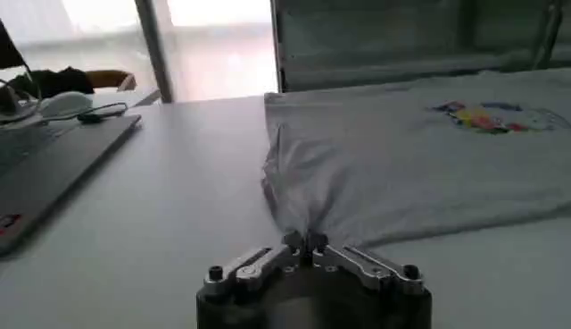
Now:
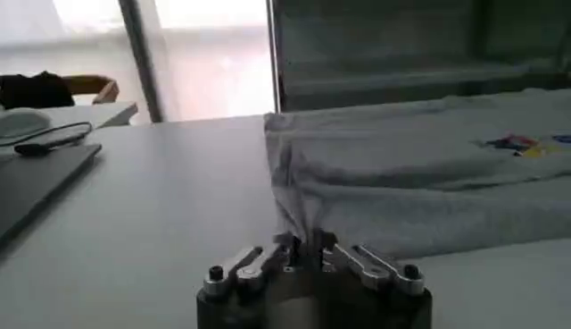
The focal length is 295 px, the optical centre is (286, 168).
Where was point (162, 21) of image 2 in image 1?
[174, 20]
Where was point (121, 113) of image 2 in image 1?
[149, 96]
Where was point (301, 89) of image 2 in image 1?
[301, 78]
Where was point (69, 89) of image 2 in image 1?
[91, 83]
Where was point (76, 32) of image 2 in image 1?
[96, 31]
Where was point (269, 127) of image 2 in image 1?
[268, 104]
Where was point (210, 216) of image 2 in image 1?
[225, 154]
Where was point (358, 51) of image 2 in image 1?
[355, 45]
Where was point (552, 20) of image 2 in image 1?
[529, 14]
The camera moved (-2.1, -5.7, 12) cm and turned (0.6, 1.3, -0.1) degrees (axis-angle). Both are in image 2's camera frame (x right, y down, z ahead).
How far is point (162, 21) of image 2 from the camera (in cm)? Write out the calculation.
Same point in image 1: (174, 20)
Lens distortion: small
Without the rotation = (174, 20) rotated by (-0.6, -1.3, 0.1) degrees = (167, 22)
Parallax in x = 167 − 162 = 5 px, too small to triangulate
Depth by eye ≈ 146.3 cm
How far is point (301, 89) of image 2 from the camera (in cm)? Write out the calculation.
Same point in image 1: (301, 78)
Lens distortion: small
Without the rotation = (301, 78) rotated by (-0.6, -1.3, 0.1) degrees = (294, 81)
Parallax in y = 81 − 89 = -8 px, too small to triangulate
Depth by eye ≈ 103.8 cm
